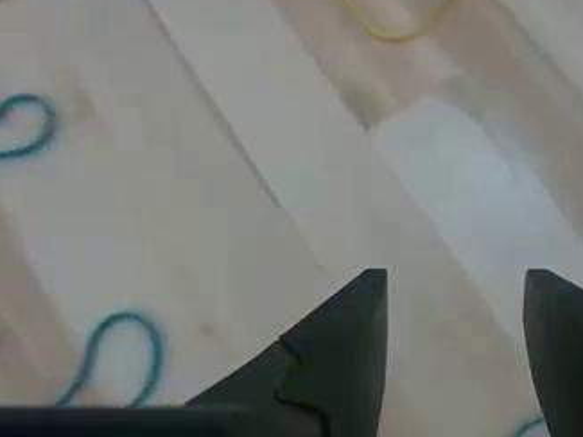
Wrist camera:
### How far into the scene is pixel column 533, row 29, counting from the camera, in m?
0.226 m or so.

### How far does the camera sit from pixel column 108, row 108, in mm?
Somewhere near 261 mm.

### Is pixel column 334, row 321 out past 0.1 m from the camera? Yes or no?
No

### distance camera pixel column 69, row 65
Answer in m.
Roughly 0.270 m.

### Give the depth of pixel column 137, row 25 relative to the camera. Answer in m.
0.266 m.

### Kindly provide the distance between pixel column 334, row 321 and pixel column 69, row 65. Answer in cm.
The distance is about 22.7 cm.

